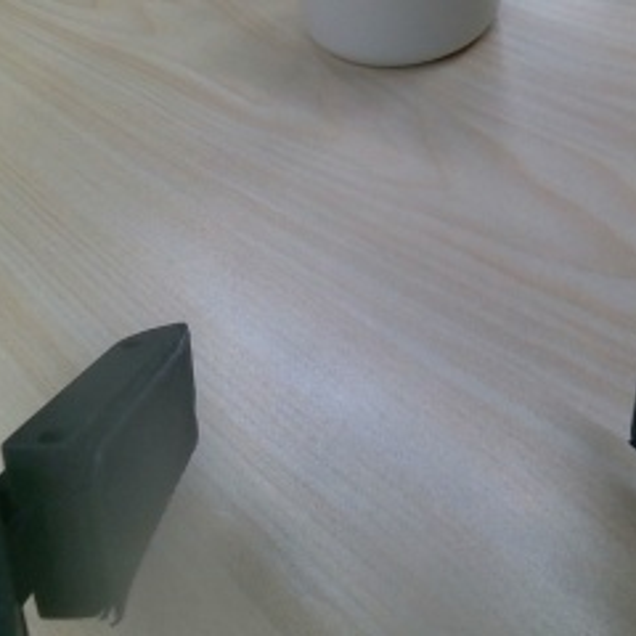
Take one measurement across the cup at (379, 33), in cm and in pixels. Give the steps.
Actual span ≈ 5.8 cm
Opposite edges: (308, 33), (483, 33)
Apparent span = 483 - 308 = 175 px
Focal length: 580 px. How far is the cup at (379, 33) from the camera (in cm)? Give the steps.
Distance = focal length * actual span / apparent span = 580 * 5.8 / 175 = 19.2 cm
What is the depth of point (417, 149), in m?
0.17
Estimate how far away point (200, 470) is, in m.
0.12
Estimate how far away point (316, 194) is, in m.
0.16
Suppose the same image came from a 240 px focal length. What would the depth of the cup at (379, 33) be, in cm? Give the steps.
Distance = focal length * actual span / apparent span = 240 * 5.8 / 175 = 8.0 cm
